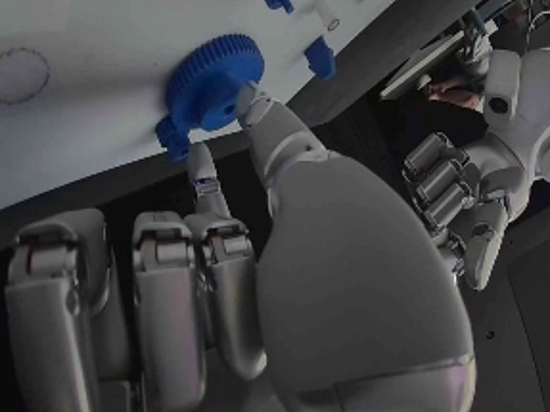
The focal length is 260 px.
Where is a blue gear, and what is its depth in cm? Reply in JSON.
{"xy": [204, 87], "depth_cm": 12.9}
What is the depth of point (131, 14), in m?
0.074
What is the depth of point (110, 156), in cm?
14.4
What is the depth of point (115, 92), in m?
0.103
